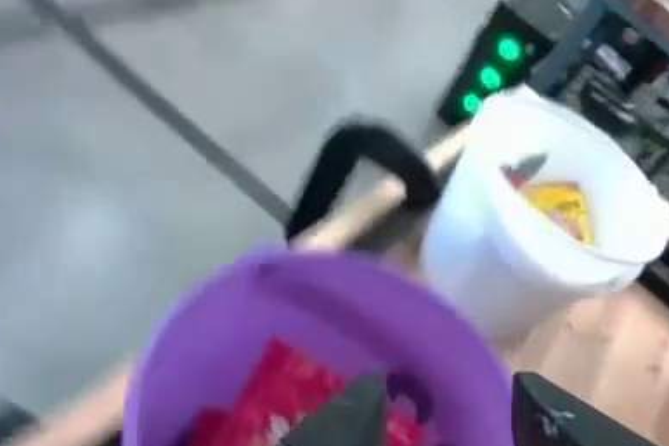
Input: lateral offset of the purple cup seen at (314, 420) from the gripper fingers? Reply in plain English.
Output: For the purple cup seen at (314, 420): 2.3 cm left.
